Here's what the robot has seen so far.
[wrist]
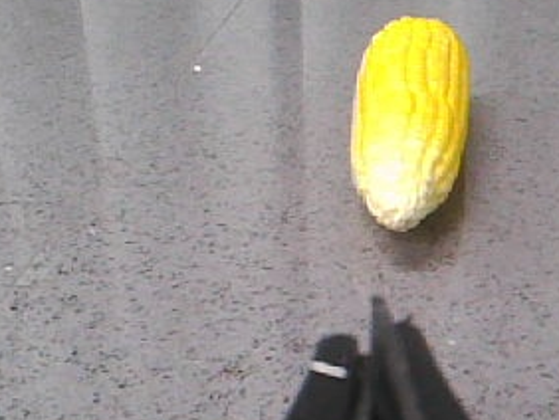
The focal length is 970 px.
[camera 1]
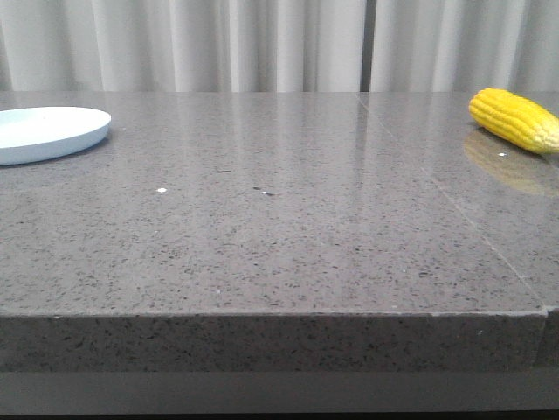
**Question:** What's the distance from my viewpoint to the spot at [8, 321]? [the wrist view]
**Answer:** Maybe 32.2 centimeters.

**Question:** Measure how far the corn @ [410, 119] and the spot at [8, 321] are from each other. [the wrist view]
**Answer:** Straight line: 15.7 centimeters.

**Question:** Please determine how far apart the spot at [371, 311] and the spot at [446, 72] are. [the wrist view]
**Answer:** roughly 13.7 centimeters

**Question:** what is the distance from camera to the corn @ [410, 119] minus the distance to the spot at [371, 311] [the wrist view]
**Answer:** I'd say 4.7 centimeters.

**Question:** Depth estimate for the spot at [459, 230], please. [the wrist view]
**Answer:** 36.6 centimeters from the camera.

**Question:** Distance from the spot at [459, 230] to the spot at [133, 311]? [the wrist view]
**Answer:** Roughly 12.4 centimeters.

